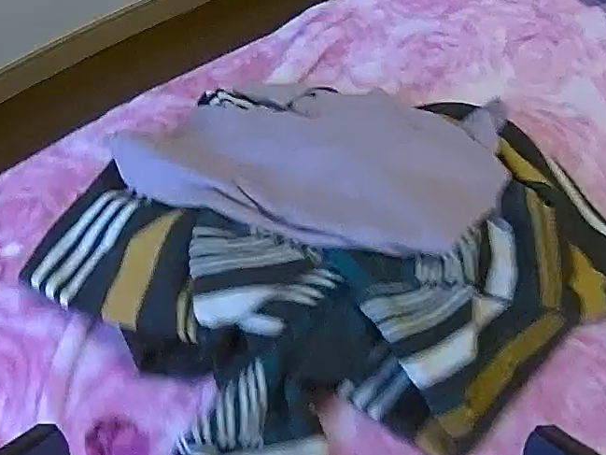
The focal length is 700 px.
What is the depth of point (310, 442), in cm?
44.0
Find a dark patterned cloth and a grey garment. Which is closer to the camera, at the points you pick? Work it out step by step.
Dark patterned cloth: at (429, 346), depth ≈ 44.9 cm
Grey garment: at (319, 168), depth ≈ 50.8 cm
Depths: 44.9 < 50.8
Answer: dark patterned cloth
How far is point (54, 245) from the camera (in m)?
0.503
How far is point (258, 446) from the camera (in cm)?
43.2
